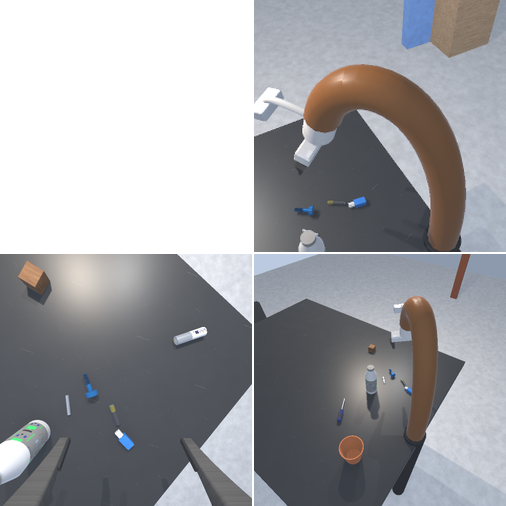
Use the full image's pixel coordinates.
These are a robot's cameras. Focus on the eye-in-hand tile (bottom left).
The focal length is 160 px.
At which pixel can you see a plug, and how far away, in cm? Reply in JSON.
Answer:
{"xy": [124, 439], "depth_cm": 33.5}

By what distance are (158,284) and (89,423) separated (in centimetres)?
32.6

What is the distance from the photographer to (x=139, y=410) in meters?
0.350

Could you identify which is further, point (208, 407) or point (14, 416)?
point (208, 407)

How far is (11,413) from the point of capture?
1.027ft

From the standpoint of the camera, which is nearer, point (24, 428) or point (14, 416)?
point (24, 428)

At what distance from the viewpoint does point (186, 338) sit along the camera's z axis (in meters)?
0.333

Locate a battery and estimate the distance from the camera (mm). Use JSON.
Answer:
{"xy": [114, 414], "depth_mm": 332}

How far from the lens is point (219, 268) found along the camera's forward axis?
1264mm

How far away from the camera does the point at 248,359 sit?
1.232 ft

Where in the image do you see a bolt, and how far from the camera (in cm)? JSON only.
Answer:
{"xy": [89, 387], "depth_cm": 31.5}

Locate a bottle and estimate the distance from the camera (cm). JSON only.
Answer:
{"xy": [8, 460], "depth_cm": 20.1}

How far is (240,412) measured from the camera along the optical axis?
1.385m

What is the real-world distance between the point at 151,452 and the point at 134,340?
0.250 metres

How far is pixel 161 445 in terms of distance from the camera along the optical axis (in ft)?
1.193

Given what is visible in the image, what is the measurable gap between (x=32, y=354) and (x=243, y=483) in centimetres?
189.9

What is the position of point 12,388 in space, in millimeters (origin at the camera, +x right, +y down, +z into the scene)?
(-232, 19, 309)

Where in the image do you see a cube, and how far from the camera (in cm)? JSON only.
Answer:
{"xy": [34, 277], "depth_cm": 27.0}

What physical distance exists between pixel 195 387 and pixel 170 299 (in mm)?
195

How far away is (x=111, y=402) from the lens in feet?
1.117

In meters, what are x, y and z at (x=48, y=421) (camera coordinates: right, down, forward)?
(-0.164, 0.087, 0.324)
